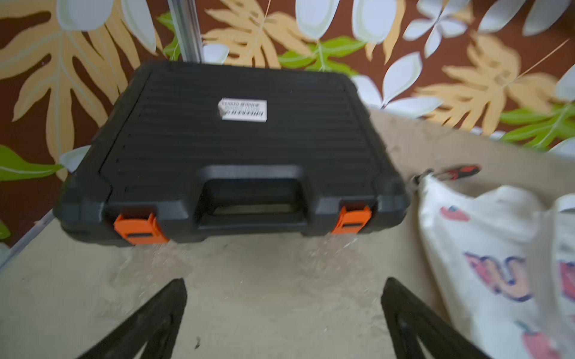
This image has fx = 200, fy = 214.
estimated depth of the pouch located at (485, 249): 0.245 metres
estimated depth of the spot at pixel (387, 336): 0.213 metres
estimated depth of the spot at pixel (90, 266): 0.219 metres
estimated depth of the black hard case located at (237, 149): 0.234 metres
estimated depth of the spot at pixel (389, 302): 0.090 metres
estimated depth of the spot at pixel (477, 11): 0.332 metres
the spot at pixel (337, 89) z-depth: 0.333 metres
